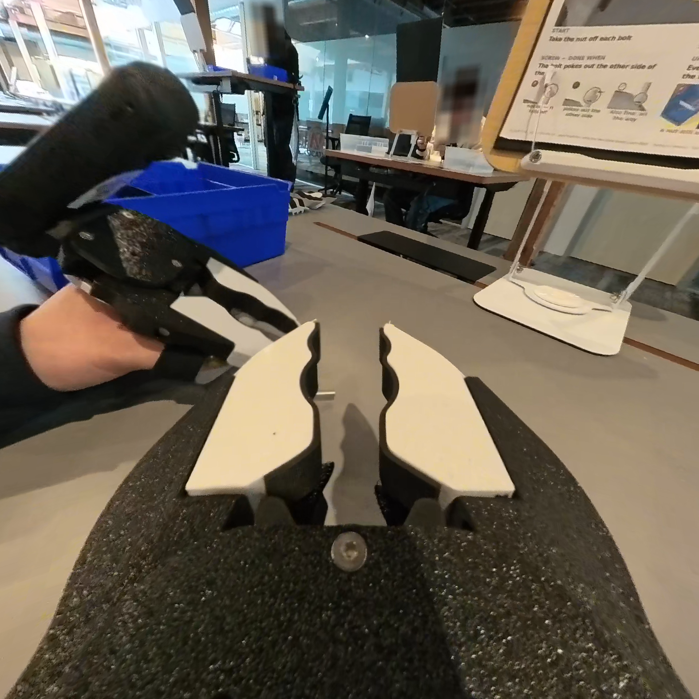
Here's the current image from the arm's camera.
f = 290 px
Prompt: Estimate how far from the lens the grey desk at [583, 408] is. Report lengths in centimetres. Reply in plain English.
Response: The camera is separated from the grey desk at [583, 408] by 25.0 cm.

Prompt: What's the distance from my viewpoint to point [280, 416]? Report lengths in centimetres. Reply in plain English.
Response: The camera is separated from point [280, 416] by 7.9 cm.

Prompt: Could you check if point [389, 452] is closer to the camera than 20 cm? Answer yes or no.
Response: Yes.

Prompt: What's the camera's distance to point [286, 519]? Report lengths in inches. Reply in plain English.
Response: From where the picture was taken, point [286, 519] is about 2.2 in away.

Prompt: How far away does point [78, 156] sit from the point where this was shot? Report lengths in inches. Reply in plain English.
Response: Along the camera's viewing axis, point [78, 156] is 5.0 in out.

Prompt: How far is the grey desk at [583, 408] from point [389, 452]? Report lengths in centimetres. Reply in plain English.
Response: The 3D distance between the grey desk at [583, 408] and point [389, 452] comes to 26.4 cm.

